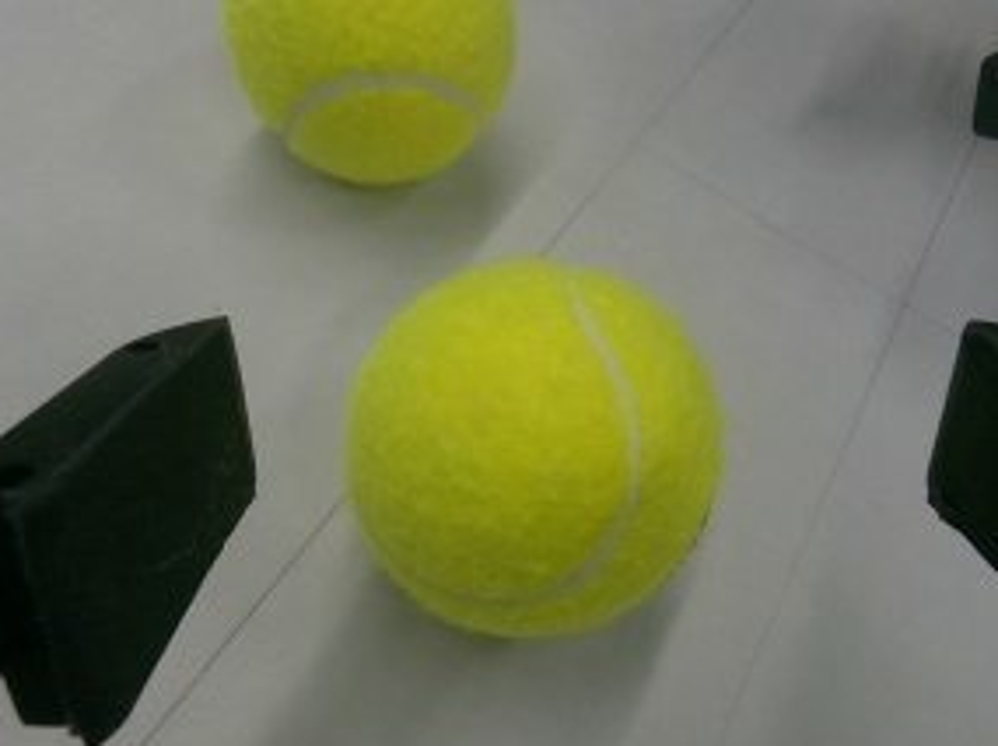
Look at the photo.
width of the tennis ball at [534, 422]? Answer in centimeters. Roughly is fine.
6 centimeters
